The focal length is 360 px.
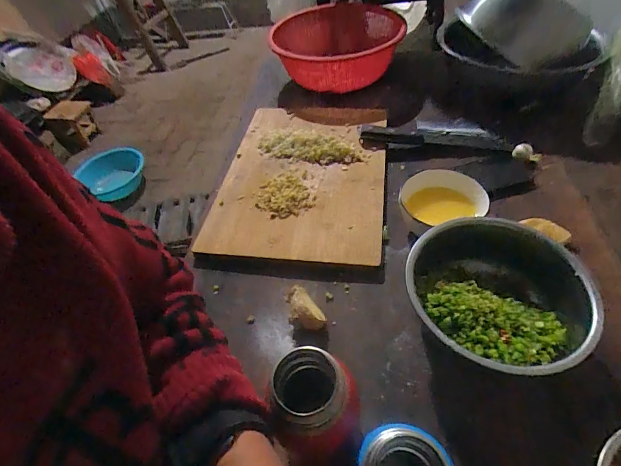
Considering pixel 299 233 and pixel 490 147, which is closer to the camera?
pixel 299 233

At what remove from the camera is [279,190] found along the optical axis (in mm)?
620

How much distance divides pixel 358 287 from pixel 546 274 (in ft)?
0.777

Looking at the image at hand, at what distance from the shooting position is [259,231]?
58.5 centimetres

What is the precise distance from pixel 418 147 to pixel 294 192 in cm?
25.1

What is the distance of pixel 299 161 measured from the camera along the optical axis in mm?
672

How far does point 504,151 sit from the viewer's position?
25.32 inches

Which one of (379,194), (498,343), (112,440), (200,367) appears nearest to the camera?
(112,440)

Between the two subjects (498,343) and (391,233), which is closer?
(498,343)

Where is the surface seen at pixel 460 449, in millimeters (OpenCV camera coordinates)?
(159, 230, 385)

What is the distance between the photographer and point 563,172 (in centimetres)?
61.9

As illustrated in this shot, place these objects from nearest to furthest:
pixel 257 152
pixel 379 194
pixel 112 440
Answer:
pixel 112 440 < pixel 379 194 < pixel 257 152

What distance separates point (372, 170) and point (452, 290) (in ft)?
0.896

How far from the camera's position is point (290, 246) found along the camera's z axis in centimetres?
55.5

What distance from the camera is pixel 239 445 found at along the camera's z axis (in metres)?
0.213

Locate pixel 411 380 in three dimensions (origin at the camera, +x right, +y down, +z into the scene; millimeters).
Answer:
(118, 173, 425)

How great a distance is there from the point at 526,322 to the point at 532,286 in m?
0.066

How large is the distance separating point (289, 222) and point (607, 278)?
1.511 feet

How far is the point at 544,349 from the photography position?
398 millimetres

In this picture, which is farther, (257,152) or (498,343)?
(257,152)

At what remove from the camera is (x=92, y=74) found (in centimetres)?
238.8

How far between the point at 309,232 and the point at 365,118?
0.989 feet

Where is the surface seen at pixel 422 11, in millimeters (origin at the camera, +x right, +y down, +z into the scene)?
(360, -712, 1167)
